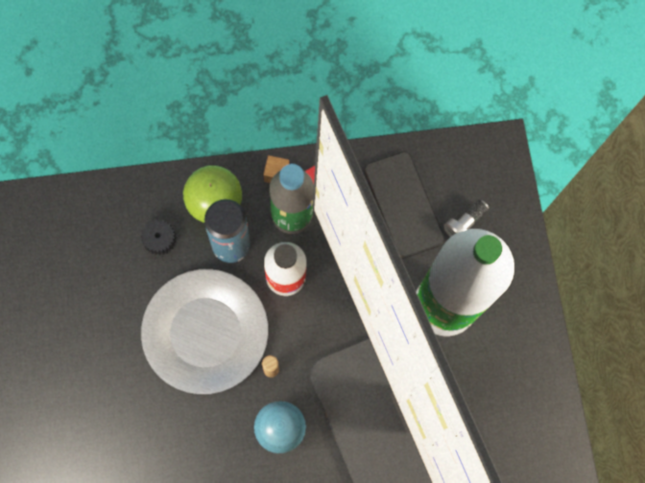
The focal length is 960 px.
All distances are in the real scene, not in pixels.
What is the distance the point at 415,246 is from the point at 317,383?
23.6cm

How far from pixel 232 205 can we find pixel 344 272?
0.167 metres

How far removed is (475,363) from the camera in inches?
51.94

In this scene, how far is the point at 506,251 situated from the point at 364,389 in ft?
1.021

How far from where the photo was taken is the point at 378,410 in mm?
1289

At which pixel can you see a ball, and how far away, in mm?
[279,426], 1224 mm

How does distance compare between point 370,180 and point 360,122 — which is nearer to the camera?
point 370,180

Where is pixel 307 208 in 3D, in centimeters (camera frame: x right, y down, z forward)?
(-2.0, -4.4, 127.1)

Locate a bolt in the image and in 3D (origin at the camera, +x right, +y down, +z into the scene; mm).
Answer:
(465, 218), at (200, -31, 1343)

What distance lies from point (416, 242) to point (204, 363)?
33.7 cm

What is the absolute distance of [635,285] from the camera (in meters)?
1.552

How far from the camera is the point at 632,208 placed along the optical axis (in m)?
1.527

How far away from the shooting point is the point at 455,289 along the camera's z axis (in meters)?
1.100

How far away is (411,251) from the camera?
1.350 metres

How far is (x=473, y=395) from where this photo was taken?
1.308 m

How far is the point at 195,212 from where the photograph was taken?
1309 mm

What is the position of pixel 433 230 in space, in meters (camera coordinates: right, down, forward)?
(0.156, -0.016, 1.359)

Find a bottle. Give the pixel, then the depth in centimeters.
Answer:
(465, 280), 108.3 centimeters

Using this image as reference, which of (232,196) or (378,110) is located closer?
(232,196)
